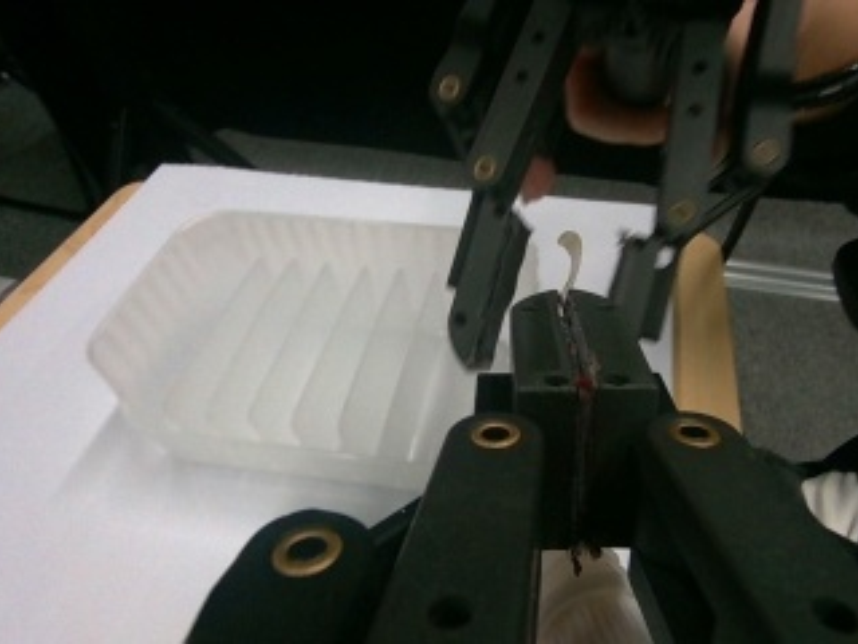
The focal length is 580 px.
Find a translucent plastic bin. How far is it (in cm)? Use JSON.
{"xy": [272, 355], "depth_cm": 33.9}
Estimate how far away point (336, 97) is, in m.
1.293
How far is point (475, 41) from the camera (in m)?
0.146
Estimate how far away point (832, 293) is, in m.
1.232
